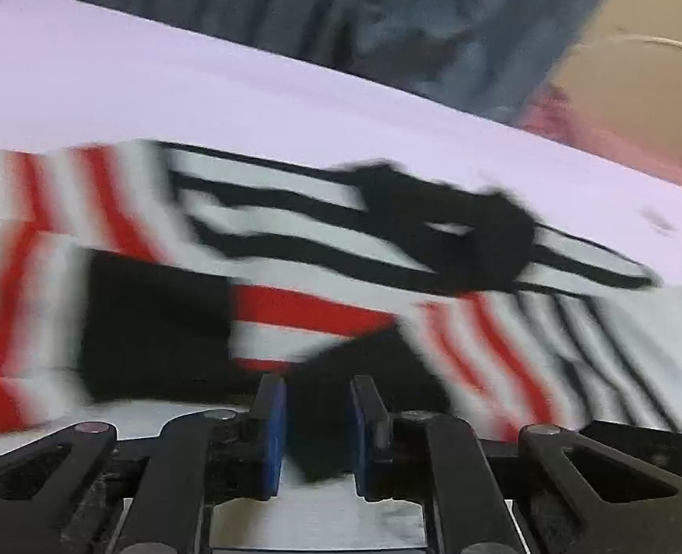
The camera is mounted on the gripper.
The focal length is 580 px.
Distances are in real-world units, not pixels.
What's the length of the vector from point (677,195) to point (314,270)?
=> I'd say 0.575 metres.
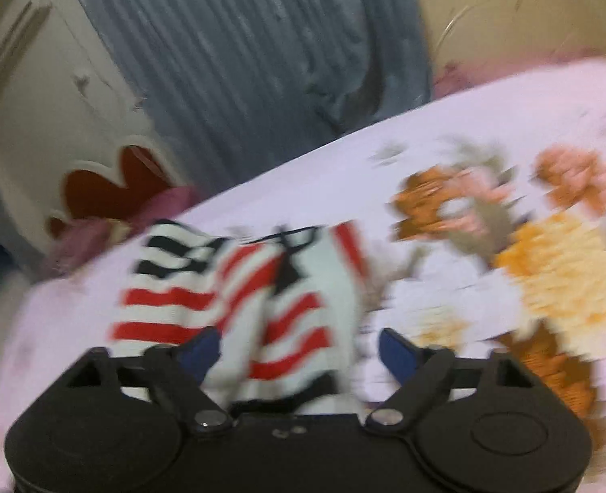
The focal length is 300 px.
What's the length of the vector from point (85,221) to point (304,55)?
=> I'd say 1.527 metres.
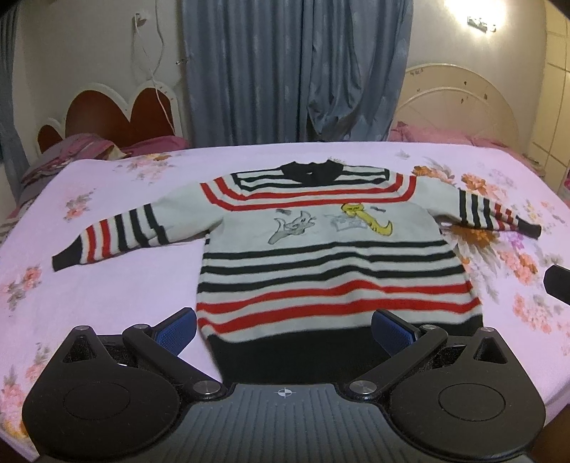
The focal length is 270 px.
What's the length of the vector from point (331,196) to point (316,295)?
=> I'd say 0.272 metres.
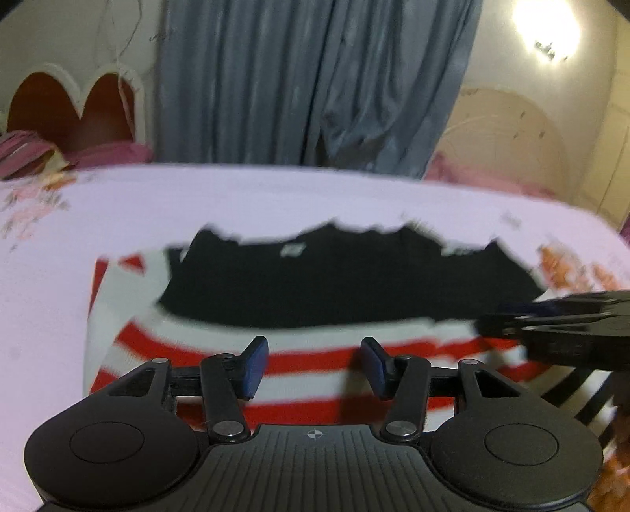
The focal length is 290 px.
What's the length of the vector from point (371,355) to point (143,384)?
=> I'd say 0.094 metres.
